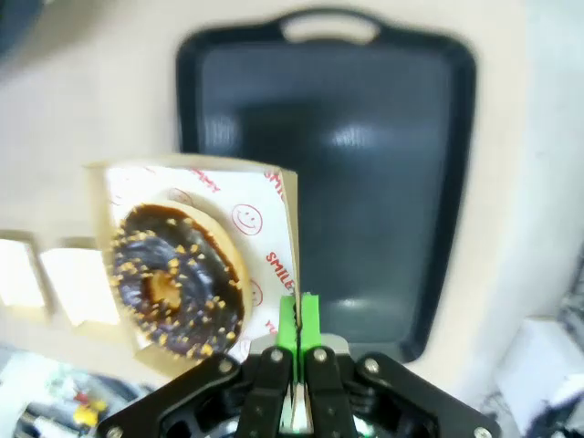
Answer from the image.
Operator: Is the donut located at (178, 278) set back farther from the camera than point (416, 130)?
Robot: no
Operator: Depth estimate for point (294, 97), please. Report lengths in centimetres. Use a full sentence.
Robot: The range from the camera to point (294, 97) is 29.9 cm.
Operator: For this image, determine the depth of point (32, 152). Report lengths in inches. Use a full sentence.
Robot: Measured from the camera, point (32, 152) is 13.1 in away.
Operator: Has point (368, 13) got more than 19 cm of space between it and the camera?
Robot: yes
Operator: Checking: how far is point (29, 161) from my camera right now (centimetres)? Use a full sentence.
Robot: In camera coordinates, point (29, 161) has a depth of 33.8 cm.
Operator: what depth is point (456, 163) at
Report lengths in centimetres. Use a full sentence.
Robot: Point (456, 163) appears at a camera distance of 30.3 cm.
